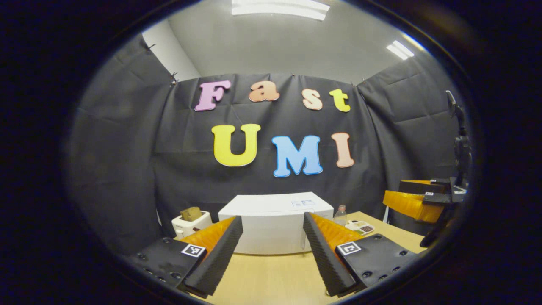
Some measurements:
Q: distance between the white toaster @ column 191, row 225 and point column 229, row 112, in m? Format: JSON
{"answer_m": 0.930}
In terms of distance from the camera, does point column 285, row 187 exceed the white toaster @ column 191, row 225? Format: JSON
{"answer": true}
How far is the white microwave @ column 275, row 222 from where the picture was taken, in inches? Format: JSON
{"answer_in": 17.3}
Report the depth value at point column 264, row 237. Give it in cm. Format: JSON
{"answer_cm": 43.6}
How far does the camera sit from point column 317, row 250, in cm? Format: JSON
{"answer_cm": 7.4}
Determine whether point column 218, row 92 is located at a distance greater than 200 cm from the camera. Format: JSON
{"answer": false}
